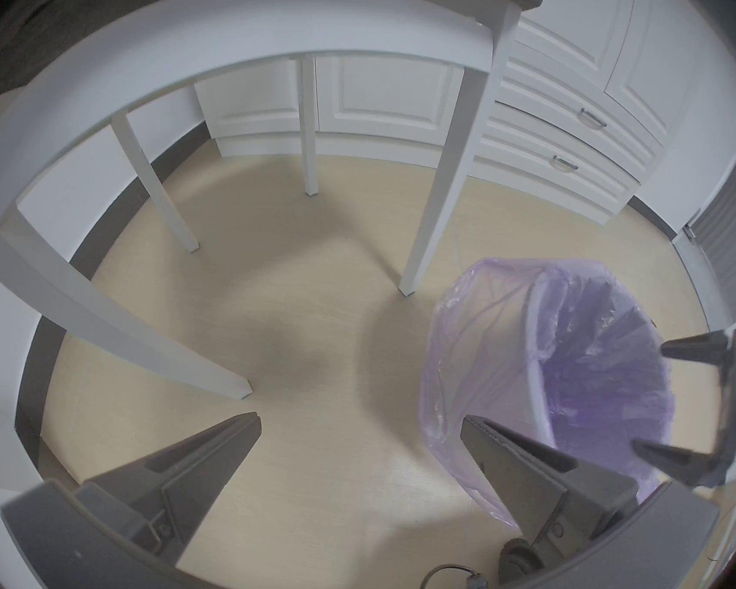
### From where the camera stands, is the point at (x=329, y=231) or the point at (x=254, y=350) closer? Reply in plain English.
Closer: the point at (x=254, y=350)

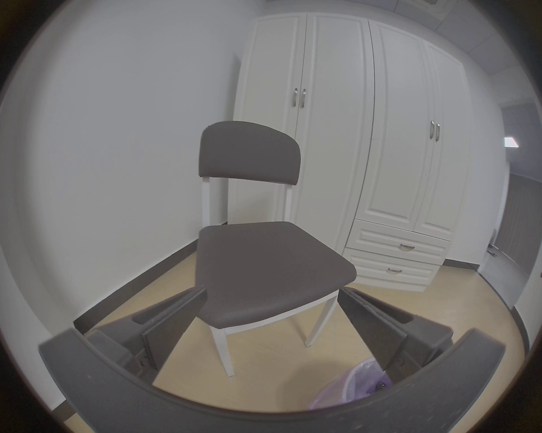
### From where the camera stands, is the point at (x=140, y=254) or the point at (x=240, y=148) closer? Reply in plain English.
Closer: the point at (x=240, y=148)

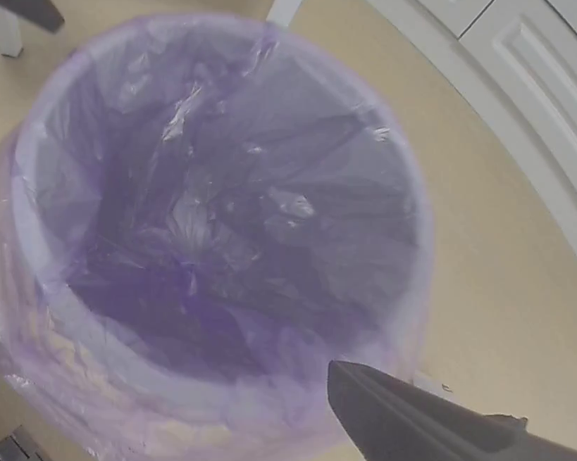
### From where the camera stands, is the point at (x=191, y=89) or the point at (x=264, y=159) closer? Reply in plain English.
Closer: the point at (x=191, y=89)

